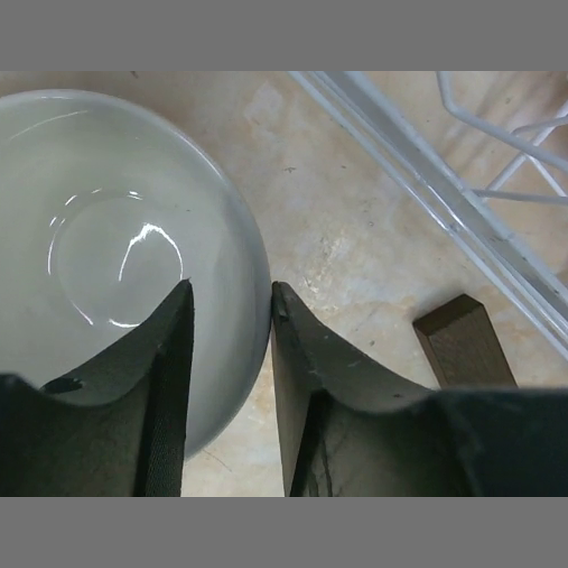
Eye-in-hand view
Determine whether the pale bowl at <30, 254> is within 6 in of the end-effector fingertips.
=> Yes.
